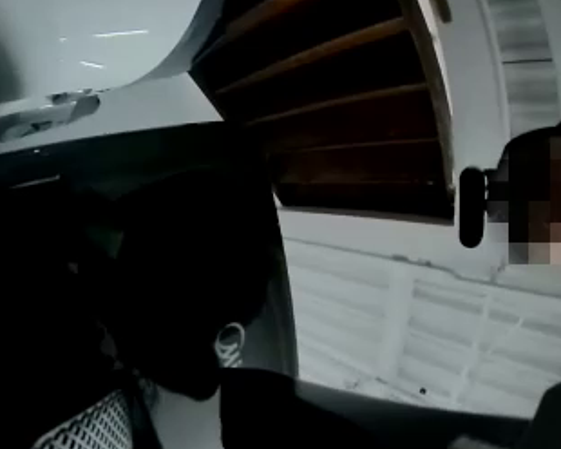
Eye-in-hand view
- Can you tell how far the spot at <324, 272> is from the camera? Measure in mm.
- Approx. 2528 mm
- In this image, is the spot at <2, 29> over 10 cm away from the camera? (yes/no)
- Yes
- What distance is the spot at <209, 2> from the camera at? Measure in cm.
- Approx. 29.9 cm
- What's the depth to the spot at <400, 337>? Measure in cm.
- Approx. 209.4 cm
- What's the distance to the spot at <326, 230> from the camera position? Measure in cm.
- Approx. 206.4 cm
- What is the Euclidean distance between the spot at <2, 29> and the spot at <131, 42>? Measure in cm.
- Approx. 15.3 cm
